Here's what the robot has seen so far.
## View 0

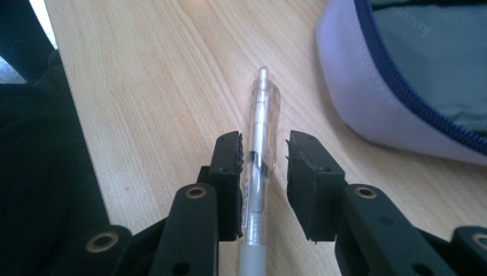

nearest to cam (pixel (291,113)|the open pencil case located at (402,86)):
open pencil case located at (402,86)
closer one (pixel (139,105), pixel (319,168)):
pixel (319,168)
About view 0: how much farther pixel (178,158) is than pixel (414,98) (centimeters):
4
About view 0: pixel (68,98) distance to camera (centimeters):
24
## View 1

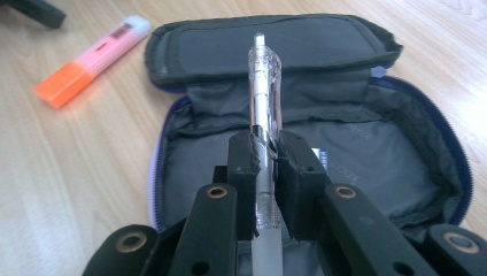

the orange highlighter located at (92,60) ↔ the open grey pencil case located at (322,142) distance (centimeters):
21
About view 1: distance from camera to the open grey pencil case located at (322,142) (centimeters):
20
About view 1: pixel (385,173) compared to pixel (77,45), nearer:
pixel (385,173)
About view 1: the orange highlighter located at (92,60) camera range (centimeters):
22
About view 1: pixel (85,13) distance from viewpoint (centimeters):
27
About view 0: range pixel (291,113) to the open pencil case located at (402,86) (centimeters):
6
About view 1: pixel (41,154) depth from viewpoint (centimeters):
20
